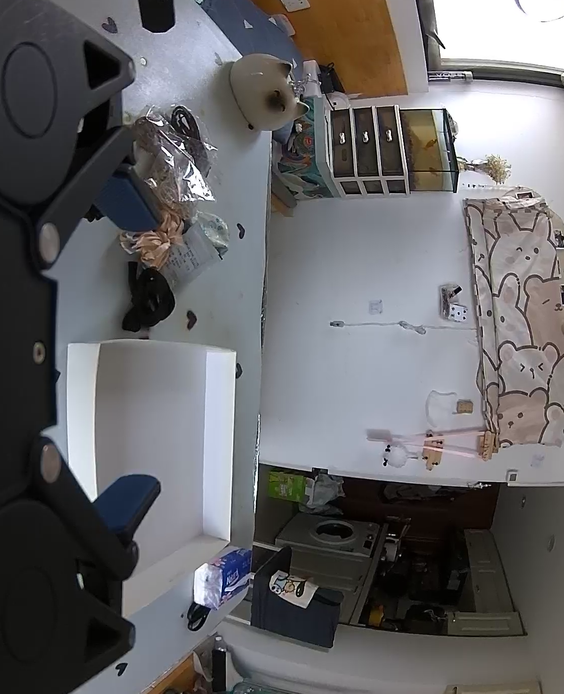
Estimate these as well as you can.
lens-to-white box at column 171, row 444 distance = 49.8 cm.
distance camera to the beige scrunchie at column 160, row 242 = 42.4 cm.
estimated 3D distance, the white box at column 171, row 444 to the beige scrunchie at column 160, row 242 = 27.4 cm.
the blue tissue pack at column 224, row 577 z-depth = 53.3 cm.
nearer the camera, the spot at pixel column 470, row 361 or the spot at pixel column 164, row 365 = The spot at pixel column 164, row 365.
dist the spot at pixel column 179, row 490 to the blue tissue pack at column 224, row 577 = 18.1 cm.
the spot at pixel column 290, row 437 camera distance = 158.9 cm.
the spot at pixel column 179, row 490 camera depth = 51.3 cm.
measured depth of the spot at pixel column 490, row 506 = 304.9 cm.
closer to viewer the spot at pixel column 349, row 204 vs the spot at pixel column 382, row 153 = The spot at pixel column 382, row 153.
